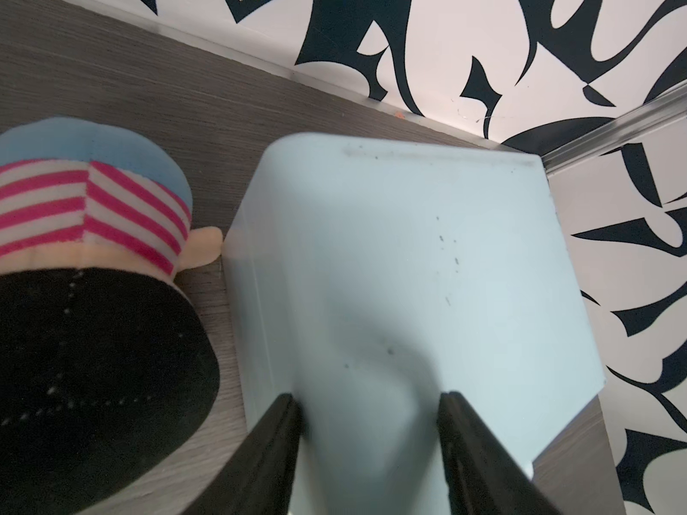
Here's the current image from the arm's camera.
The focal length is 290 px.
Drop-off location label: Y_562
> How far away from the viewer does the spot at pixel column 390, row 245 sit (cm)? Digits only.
9.7
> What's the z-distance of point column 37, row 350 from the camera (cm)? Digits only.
10.6
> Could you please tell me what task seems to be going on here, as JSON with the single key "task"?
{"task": "gripping or reaching for a pale, smooth, box-like object"}
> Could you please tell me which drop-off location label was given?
The drop-off location label is Y_562.
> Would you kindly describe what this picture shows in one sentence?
Two dark gripper fingers are at a pale, rounded box-like object on a wood-grain surface, beside a soft toy with pink and white stripes and in front of black-and-white patterned panels.
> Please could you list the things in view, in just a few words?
Plush toy, pale box-like object, gripper fingers, patterned panels
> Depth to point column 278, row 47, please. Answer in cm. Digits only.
30.1
